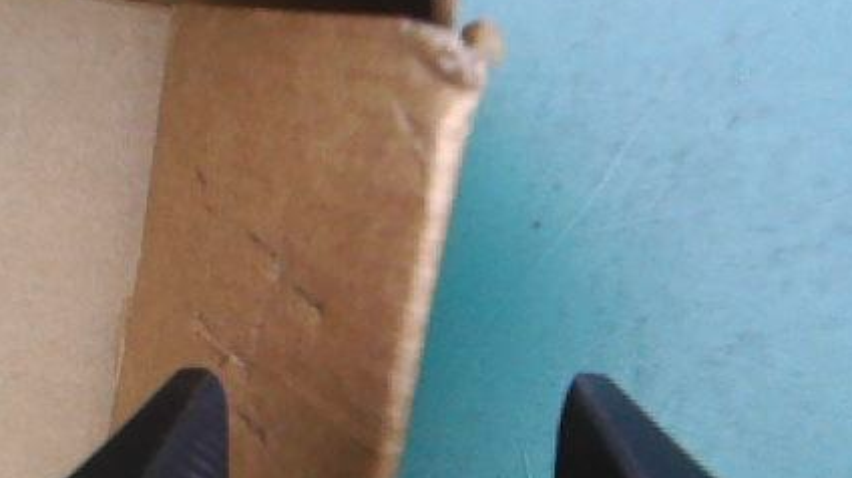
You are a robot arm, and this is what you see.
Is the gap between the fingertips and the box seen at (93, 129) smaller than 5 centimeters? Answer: Nope.
